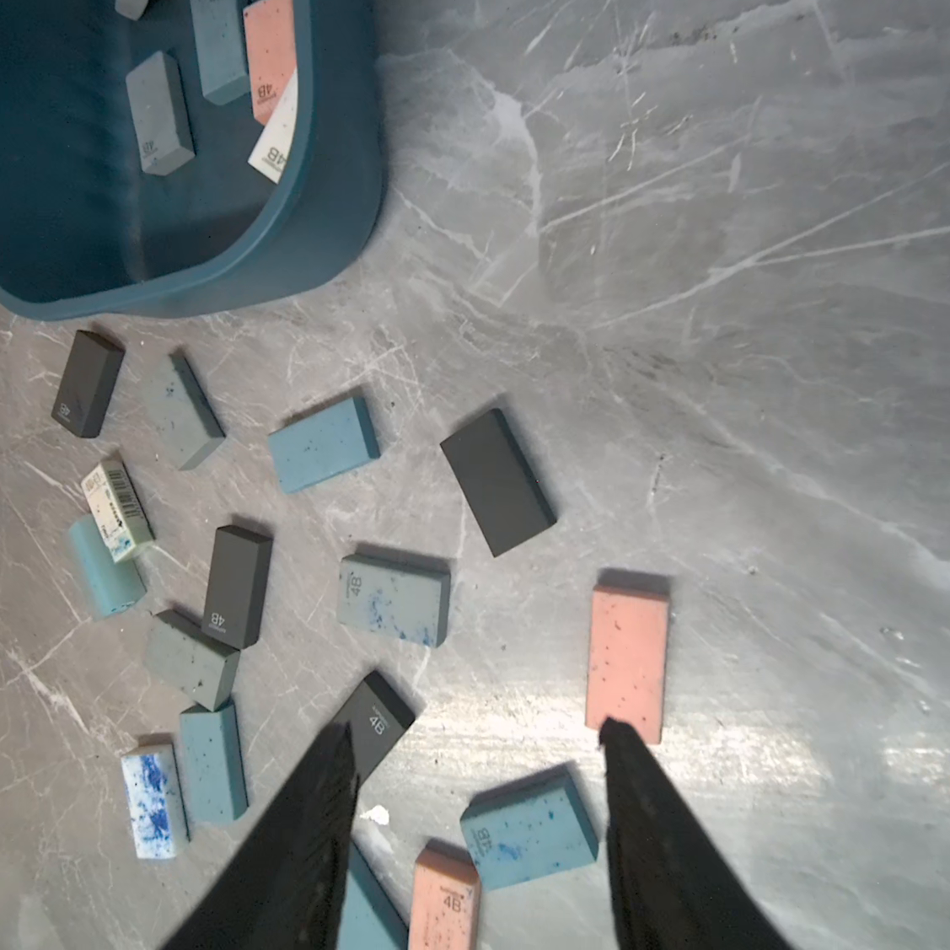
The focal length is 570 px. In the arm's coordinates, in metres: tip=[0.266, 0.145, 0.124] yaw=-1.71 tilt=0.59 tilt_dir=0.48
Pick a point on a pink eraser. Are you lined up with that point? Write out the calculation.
Pink eraser: at (627, 614)
Spot straight below the gripper: (592, 597)
Gap right in the image ≈ 0.012 m
Gap up in the image ≈ -0.003 m
Image right, in the arm's axes = (cos(yaw), sin(yaw)) = (cos(-1.71), sin(-1.71)) = (-0.139, -0.990)
Image up, in the arm's axes = (-sin(yaw), cos(yaw)) = (0.990, -0.139)
Move = gap right × image right + gap up × image up = 0.012 × (-0.139, -0.990) + (-0.003) × (0.990, -0.139) = (-0.005, -0.011) m
Target = tip + move = (0.266, 0.145) + (-0.005, -0.011) = (0.261, 0.134) m
Length of the move = √((-0.005)² + (-0.011)²) = 0.012 m
Lined up (within 0.02 m)? 0.012 < 0.02, so yes
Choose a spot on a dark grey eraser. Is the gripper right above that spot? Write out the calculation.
Dark grey eraser: at (239, 565)
Spot straight below the gripper: (592, 597)
Gap right in the image ≈ -0.150 m
Gap up in the image ≈ -0.002 m
Image right, in the arm's axes = (cos(yaw), sin(yaw)) = (cos(-1.71), sin(-1.71)) = (-0.139, -0.990)
Image up, in the arm's axes = (-sin(yaw), cos(yaw)) = (0.990, -0.139)
Move = gap right × image right + gap up × image up = -0.150 × (-0.139, -0.990) + (-0.002) × (0.990, -0.139) = (0.019, 0.149) m
Target = tip + move = (0.266, 0.145) + (0.019, 0.149) = (0.285, 0.294) m
Length of the move = √(0.019² + 0.149²) = 0.150 m
Lined up (within 0.02 m)? 0.150 ≥ 0.02, so no
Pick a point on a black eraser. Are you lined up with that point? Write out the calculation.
Black eraser: at (93, 354)
Spot straight below the gripper: (592, 597)
Gap right in the image ≈ -0.240 m
Gap up in the image ≈ 0.086 m
Image right, in the arm's axes = (cos(yaw), sin(yaw)) = (cos(-1.71), sin(-1.71)) = (-0.139, -0.990)
Image up, in the arm's axes = (-sin(yaw), cos(yaw)) = (0.990, -0.139)
Move = gap right × image right + gap up × image up = -0.240 × (-0.139, -0.990) + 0.086 × (0.990, -0.139) = (0.118, 0.226) m
Target = tip + move = (0.266, 0.145) + (0.118, 0.226) = (0.384, 0.371) m
Length of the move = √(0.118² + 0.226²) = 0.255 m
Lined up (within 0.02 m)? 0.255 ≥ 0.02, so no
